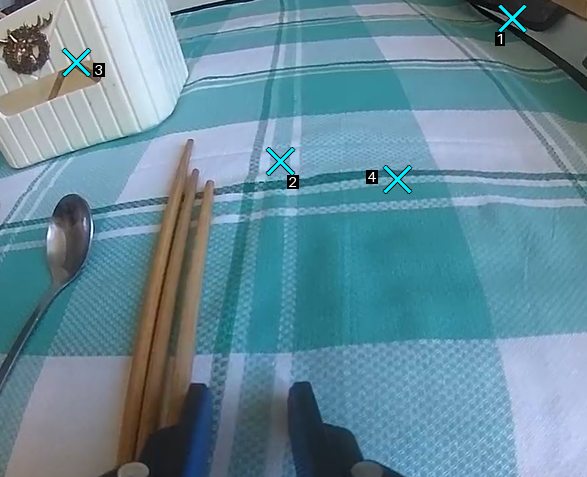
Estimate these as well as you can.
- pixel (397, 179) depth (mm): 195
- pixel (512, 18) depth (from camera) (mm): 351
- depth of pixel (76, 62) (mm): 229
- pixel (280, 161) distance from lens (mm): 220
